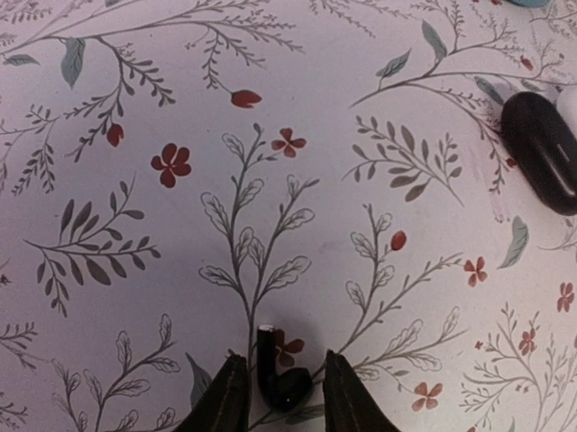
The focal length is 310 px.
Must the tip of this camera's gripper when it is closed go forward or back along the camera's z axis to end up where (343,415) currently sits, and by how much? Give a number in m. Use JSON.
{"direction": "back", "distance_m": 0.024}

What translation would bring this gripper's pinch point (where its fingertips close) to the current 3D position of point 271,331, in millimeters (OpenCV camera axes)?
(-5, -10, 7)

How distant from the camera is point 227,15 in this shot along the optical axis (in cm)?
12.8

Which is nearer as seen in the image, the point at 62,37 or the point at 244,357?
the point at 244,357

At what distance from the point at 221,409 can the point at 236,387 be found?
0.017 meters

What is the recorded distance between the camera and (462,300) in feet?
0.349

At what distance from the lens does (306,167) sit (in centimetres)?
11.4

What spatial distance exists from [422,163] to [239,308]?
91mm

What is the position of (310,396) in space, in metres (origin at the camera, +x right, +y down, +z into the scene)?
(0.009, 0.067, 0.097)

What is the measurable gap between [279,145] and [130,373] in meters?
0.105

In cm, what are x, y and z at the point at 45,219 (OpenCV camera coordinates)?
(-10.3, 0.3, 10.4)

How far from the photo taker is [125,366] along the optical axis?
95mm

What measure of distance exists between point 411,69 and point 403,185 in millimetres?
60

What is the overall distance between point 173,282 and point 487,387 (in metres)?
0.138

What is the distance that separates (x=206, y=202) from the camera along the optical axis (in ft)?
0.359

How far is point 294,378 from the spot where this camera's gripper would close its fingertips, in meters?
0.007

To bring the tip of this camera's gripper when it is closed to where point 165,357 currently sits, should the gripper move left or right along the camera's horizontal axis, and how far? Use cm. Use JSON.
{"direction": "left", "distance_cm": 4.4}

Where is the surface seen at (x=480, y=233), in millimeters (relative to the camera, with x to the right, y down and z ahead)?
(82, 9, 112)

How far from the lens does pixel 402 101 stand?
0.122 metres

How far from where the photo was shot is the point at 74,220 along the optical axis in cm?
10.5

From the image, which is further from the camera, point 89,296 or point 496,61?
point 496,61

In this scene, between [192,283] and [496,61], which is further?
[496,61]

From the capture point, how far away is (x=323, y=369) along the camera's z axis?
100 millimetres

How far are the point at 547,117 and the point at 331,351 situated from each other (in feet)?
0.458

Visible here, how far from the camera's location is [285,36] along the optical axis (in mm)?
126
